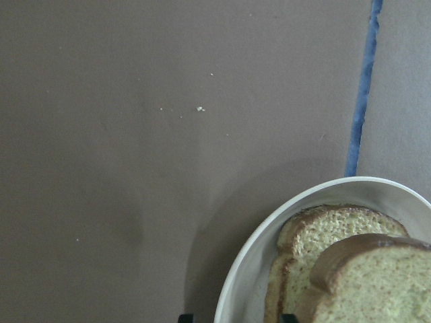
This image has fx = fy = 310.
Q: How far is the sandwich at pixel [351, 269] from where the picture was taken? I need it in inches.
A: Estimated at 6.3 in.
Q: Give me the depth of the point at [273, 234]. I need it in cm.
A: Looks like 20.9 cm.
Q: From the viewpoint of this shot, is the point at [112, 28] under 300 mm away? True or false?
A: True
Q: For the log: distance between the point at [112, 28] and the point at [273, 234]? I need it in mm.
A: They're about 165 mm apart.
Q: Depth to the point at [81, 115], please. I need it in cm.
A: It's 18.5 cm away.
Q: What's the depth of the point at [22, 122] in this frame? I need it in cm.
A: The depth is 17.7 cm.
